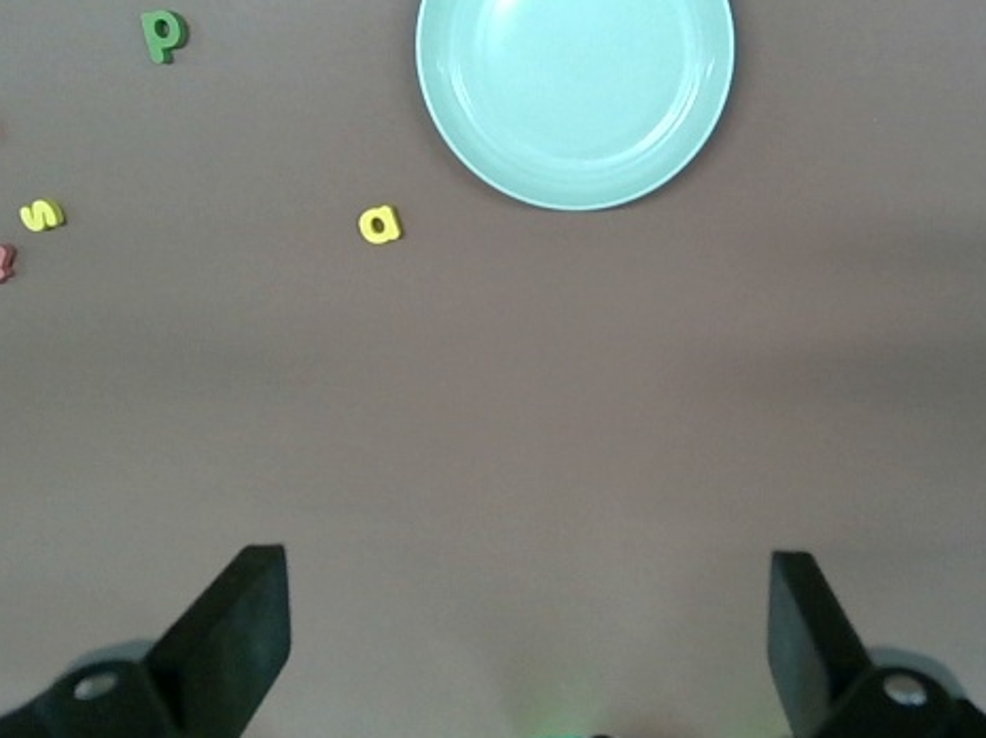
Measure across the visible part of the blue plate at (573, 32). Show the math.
True size ≈ 19.6 cm
Edge pixels: (418, 46), (732, 46)
Apparent size = 732 − 418 = 314 px
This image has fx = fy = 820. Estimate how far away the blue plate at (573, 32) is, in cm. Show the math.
Distance from the camera = focal length × true size / apparent size = 820 × 19.6 / 314 = 51.2 cm
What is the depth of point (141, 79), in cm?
55.2
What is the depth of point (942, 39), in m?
0.522
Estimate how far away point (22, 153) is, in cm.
56.9
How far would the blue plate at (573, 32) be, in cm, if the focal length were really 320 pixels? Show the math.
Distance from the camera = focal length × true size / apparent size = 320 × 19.6 / 314 = 20.0 cm
